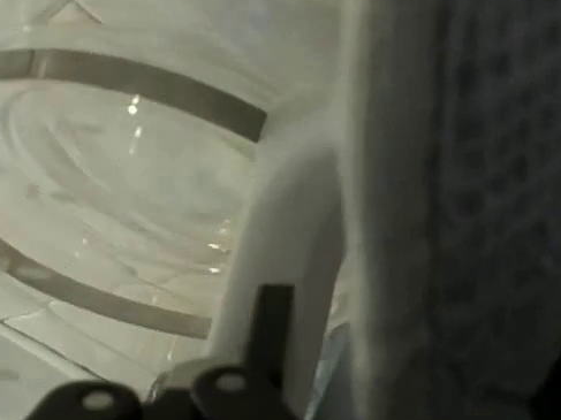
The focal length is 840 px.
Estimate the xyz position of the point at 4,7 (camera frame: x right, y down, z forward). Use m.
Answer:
(-0.081, -0.059, 0.245)

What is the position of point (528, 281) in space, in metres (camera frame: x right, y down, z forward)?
(0.034, 0.010, 0.116)

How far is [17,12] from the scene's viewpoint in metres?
0.244

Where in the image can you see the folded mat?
[491, 189]

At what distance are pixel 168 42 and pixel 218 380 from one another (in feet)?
0.425

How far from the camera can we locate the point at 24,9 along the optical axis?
0.243 meters

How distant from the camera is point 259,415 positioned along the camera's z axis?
11.6 cm

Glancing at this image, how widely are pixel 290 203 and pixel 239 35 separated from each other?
0.065 m

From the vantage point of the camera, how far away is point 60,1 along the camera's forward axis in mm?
235

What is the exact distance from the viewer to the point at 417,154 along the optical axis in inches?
3.81

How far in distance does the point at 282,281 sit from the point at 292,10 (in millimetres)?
75

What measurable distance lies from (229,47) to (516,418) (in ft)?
0.432

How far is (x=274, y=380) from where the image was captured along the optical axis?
133 mm

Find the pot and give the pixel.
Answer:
(65,189)

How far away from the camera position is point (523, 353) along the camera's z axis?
124 mm

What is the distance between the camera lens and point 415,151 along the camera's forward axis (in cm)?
9.7
